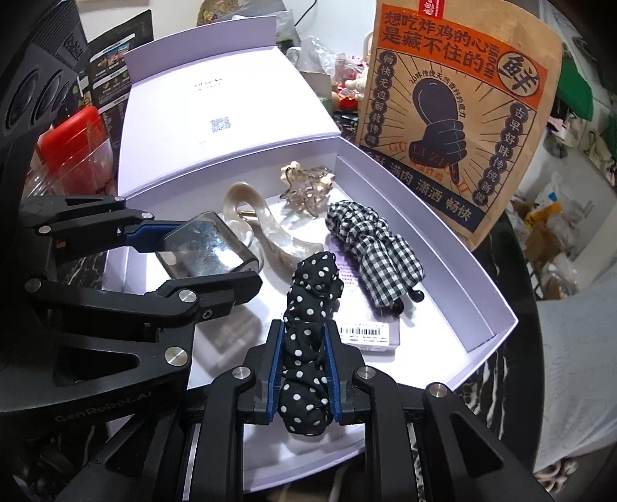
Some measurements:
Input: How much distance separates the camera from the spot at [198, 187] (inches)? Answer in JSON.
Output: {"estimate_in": 7.6}
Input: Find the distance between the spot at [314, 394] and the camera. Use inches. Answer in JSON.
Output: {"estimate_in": 3.7}
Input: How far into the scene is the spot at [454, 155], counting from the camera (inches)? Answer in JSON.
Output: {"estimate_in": 6.0}
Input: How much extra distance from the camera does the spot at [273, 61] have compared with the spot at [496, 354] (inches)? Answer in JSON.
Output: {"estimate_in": 3.7}
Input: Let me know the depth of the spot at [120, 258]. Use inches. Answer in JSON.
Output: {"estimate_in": 5.6}
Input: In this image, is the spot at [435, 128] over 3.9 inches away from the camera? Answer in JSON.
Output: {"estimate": true}
